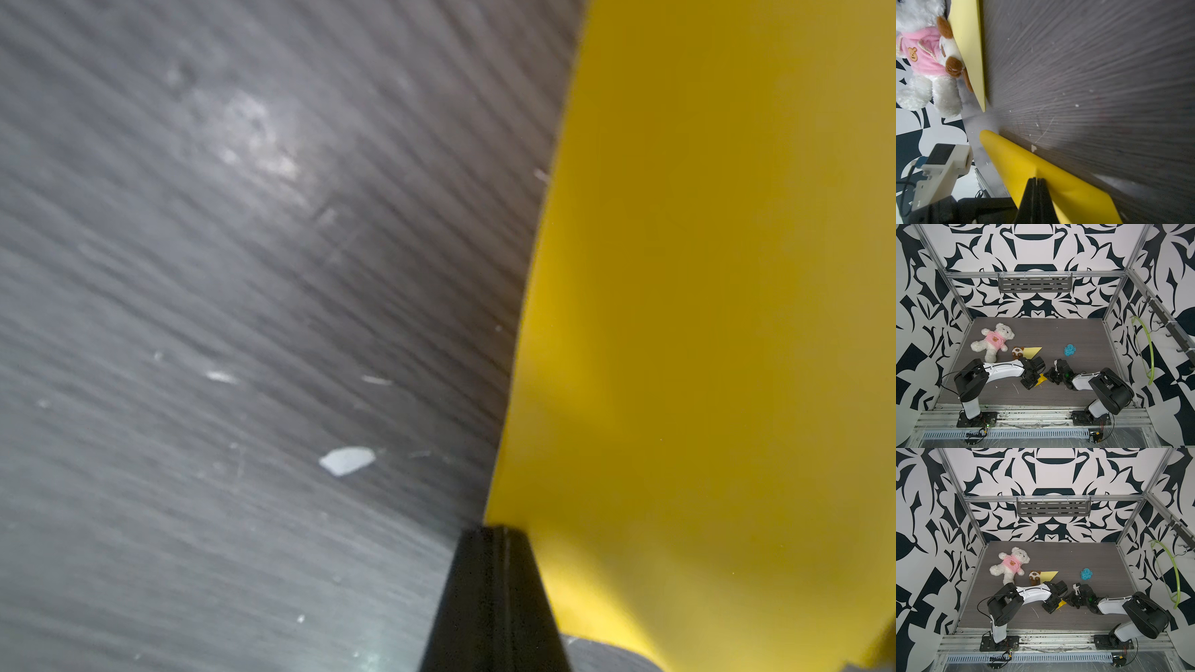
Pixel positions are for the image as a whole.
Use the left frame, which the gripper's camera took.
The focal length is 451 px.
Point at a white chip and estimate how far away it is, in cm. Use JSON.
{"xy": [346, 462], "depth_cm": 8.0}
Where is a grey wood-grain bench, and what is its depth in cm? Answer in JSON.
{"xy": [105, 231], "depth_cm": 5.5}
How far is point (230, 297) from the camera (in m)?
0.061
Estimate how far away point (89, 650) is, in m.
0.108
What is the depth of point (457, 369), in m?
0.070
